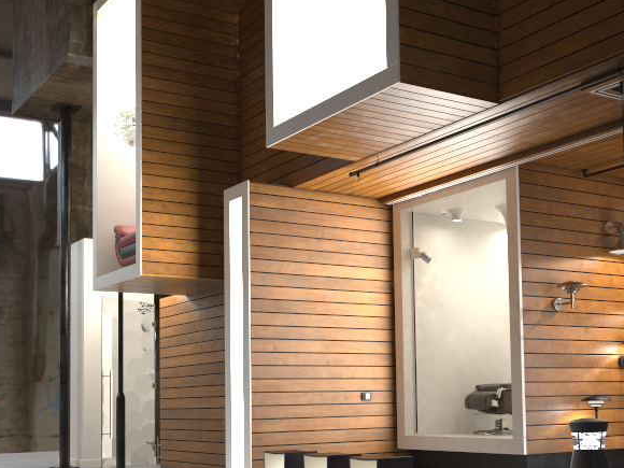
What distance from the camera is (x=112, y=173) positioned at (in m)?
11.9

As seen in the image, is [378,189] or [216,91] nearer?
[378,189]

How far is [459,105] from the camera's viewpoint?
7312 millimetres

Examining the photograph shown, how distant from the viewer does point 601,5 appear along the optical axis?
6.43 m

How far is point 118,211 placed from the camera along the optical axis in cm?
1185

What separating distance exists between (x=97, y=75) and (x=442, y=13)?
19.8 ft

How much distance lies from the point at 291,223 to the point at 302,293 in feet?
2.40

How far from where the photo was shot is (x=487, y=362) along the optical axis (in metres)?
10.8

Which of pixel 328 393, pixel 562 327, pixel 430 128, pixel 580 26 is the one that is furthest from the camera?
pixel 328 393

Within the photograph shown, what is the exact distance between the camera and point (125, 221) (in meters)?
11.9

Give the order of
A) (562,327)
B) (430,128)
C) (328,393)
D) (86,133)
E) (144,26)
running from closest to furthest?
1. (430,128)
2. (562,327)
3. (328,393)
4. (144,26)
5. (86,133)

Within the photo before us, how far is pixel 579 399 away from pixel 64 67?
7.62 meters

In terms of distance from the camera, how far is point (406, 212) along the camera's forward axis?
10.5 metres

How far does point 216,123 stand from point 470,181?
316 centimetres

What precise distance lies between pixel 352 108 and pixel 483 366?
14.7 feet

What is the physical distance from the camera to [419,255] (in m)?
10.3

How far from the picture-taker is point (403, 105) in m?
7.32

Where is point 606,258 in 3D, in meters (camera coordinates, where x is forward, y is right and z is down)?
(9.34, 2.94, 0.24)

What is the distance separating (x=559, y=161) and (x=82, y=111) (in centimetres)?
781

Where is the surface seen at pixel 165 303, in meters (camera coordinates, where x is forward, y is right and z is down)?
(12.80, -1.93, 0.93)

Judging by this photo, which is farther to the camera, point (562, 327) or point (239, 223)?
point (239, 223)

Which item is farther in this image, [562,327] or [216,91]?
[216,91]

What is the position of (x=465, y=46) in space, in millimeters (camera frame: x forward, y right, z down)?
(7175, 1141, -1381)
